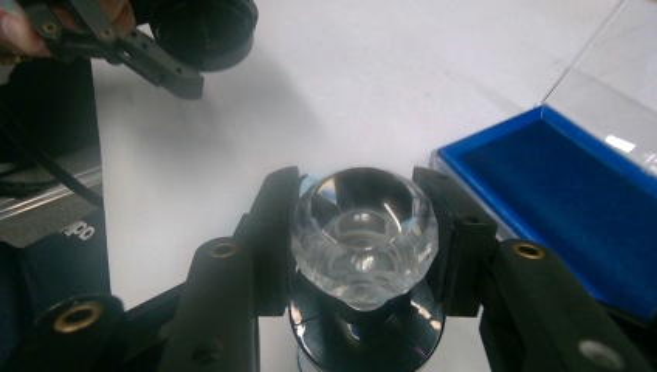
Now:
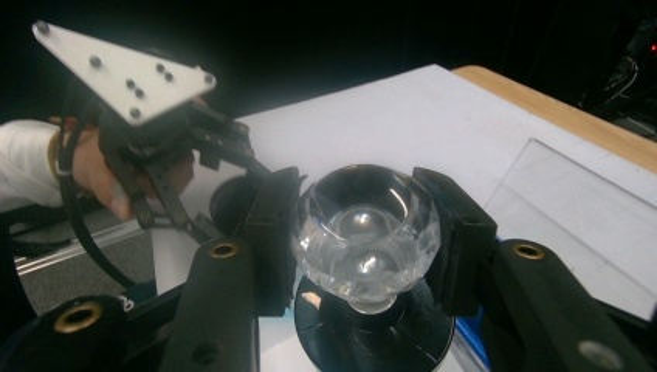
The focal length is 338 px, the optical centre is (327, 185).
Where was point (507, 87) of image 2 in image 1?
out of view
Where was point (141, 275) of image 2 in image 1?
hidden
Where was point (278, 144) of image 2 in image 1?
[265, 31]
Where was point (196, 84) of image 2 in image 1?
out of view
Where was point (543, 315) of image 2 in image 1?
on the gripper
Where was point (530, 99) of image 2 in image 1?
out of view
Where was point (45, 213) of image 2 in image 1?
[28, 151]
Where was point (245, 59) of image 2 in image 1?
out of view
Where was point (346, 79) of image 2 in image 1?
out of view
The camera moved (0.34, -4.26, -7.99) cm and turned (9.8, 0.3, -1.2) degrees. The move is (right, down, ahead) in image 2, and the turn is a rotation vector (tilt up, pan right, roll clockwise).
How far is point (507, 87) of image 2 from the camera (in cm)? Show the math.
In image 1: out of view, so can't triangulate
Depth: about 55.5 cm
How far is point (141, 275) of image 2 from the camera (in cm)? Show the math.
In image 1: hidden, so can't triangulate
Depth: about 109.1 cm
